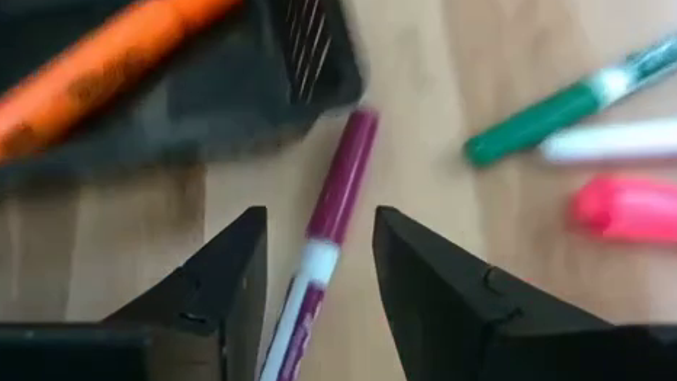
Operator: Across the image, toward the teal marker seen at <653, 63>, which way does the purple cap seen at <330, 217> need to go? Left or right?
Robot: Right
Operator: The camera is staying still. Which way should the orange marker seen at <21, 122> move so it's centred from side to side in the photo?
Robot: Right
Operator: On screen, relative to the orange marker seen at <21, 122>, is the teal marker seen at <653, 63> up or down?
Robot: Up
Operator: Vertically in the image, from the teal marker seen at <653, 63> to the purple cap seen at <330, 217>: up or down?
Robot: Down
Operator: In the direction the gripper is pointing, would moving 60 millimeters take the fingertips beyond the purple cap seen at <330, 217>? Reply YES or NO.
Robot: YES
